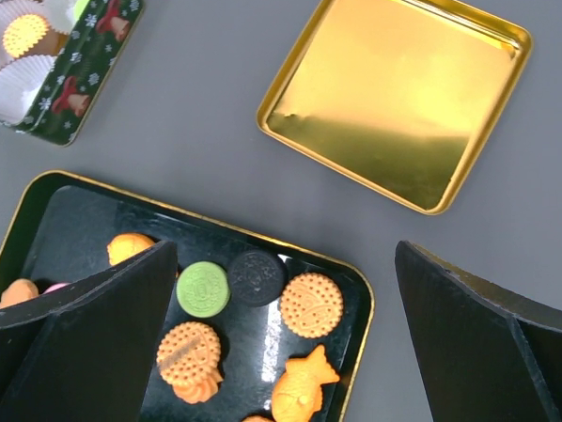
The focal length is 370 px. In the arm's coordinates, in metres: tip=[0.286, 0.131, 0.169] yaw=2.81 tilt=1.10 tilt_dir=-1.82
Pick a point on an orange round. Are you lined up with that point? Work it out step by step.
Orange round: pixel (27, 29)
Where the gripper would land if lowered straight down: (314, 265)
Offset right in the picture ≈ -0.262 m
Offset up in the picture ≈ 0.215 m
Picture right, in the arm's axes = (cos(yaw), sin(yaw)) = (cos(2.81), sin(2.81)) = (-0.946, 0.326)
Picture up, in the arm's axes = (-sin(yaw), cos(yaw)) = (-0.326, -0.946)
Move = offset right × picture right + offset up × picture up = -0.262 × (-0.946, 0.326) + 0.215 × (-0.326, -0.946) = (0.178, -0.289) m
New position = tip + move = (0.286, 0.131) + (0.178, -0.289) = (0.464, -0.158) m
Length of the move = √(0.178² + (-0.289)²) = 0.339 m
Lined up (within 0.02 m)? 0.339 ≥ 0.02, so no
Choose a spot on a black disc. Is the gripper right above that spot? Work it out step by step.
Black disc: pixel (257, 272)
Where the gripper would land if lowered straight down: (314, 265)
Offset right in the picture ≈ -0.043 m
Offset up in the picture ≈ -0.005 m
Picture right, in the arm's axes = (cos(yaw), sin(yaw)) = (cos(2.81), sin(2.81)) = (-0.946, 0.326)
Picture up, in the arm's axes = (-sin(yaw), cos(yaw)) = (-0.326, -0.946)
Move = offset right × picture right + offset up × picture up = -0.043 × (-0.946, 0.326) + (-0.005) × (-0.326, -0.946) = (0.042, -0.009) m
New position = tip + move = (0.286, 0.131) + (0.042, -0.009) = (0.328, 0.122) m
Length of the move = √(0.042² + (-0.009)²) = 0.043 m
Lined up (within 0.02 m)? 0.043 ≥ 0.02, so no
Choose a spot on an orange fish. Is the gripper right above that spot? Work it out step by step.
Orange fish: pixel (297, 398)
Where the gripper would land if lowered straight down: (314, 265)
Offset right in the picture ≈ -0.012 m
Offset up in the picture ≈ -0.095 m
Picture right, in the arm's axes = (cos(yaw), sin(yaw)) = (cos(2.81), sin(2.81)) = (-0.946, 0.326)
Picture up, in the arm's axes = (-sin(yaw), cos(yaw)) = (-0.326, -0.946)
Move = offset right × picture right + offset up × picture up = -0.012 × (-0.946, 0.326) + (-0.095) × (-0.326, -0.946) = (0.042, 0.086) m
New position = tip + move = (0.286, 0.131) + (0.042, 0.086) = (0.328, 0.217) m
Length of the move = √(0.042² + 0.086²) = 0.096 m
Lined up (within 0.02 m)? 0.096 ≥ 0.02, so no
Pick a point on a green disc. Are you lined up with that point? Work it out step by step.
Green disc: pixel (203, 289)
Where the gripper would land if lowered straight down: (314, 265)
Offset right in the picture ≈ -0.089 m
Offset up in the picture ≈ -0.019 m
Picture right, in the arm's axes = (cos(yaw), sin(yaw)) = (cos(2.81), sin(2.81)) = (-0.946, 0.326)
Picture up, in the arm's axes = (-sin(yaw), cos(yaw)) = (-0.326, -0.946)
Move = offset right × picture right + offset up × picture up = -0.089 × (-0.946, 0.326) + (-0.019) × (-0.326, -0.946) = (0.090, -0.011) m
New position = tip + move = (0.286, 0.131) + (0.090, -0.011) = (0.376, 0.120) m
Length of the move = √(0.090² + (-0.011)²) = 0.091 m
Lined up (within 0.02 m)? 0.091 ≥ 0.02, so no
